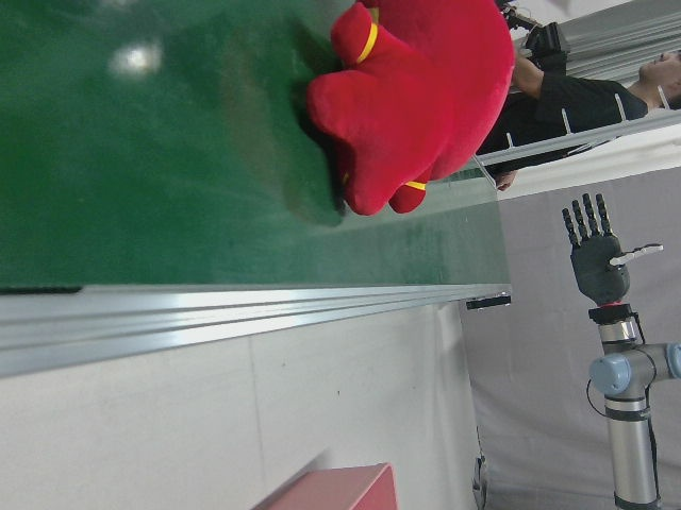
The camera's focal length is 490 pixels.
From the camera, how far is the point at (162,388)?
16.3 inches.

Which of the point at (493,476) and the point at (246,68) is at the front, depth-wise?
The point at (246,68).

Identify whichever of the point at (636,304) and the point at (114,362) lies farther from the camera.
The point at (636,304).

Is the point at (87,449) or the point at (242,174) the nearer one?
The point at (242,174).

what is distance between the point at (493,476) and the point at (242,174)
64.0 inches.

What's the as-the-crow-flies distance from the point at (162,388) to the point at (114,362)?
2.1 inches.

